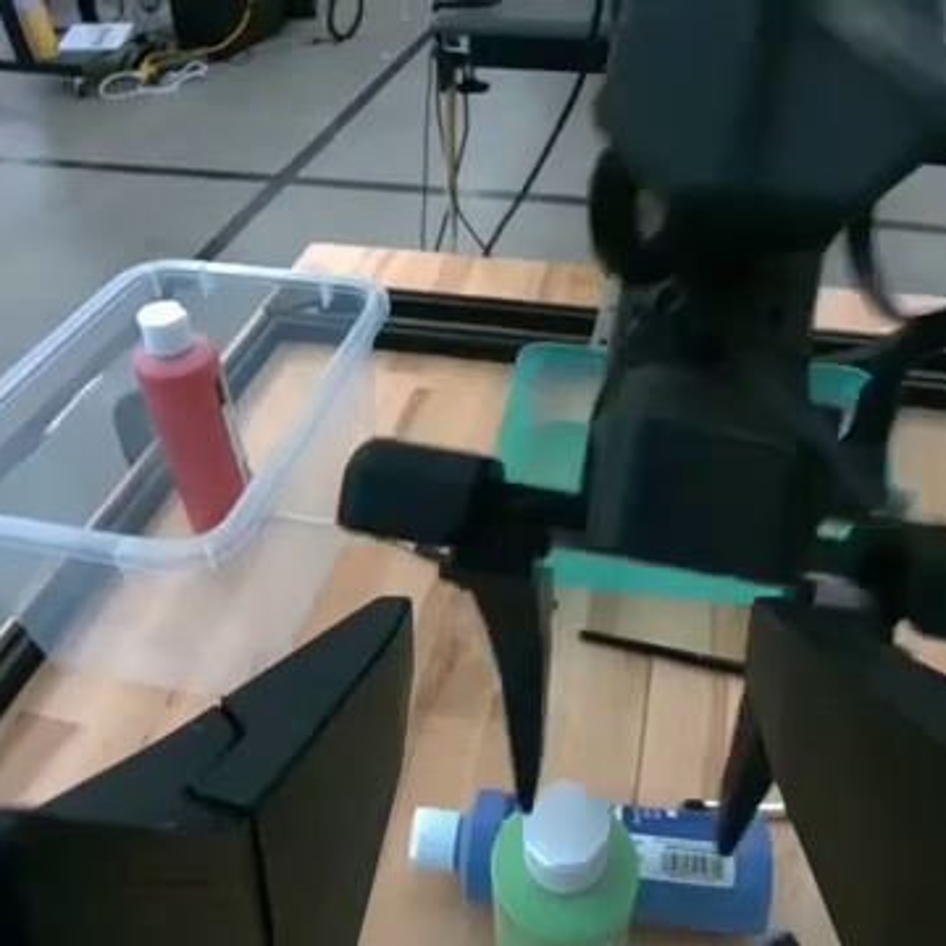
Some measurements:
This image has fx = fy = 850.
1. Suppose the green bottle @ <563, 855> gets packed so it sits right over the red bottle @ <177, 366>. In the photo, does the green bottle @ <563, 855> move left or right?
Left.
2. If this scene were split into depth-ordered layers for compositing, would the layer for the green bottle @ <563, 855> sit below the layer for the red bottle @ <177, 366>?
No.
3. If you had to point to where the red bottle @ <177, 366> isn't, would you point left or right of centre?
Right.
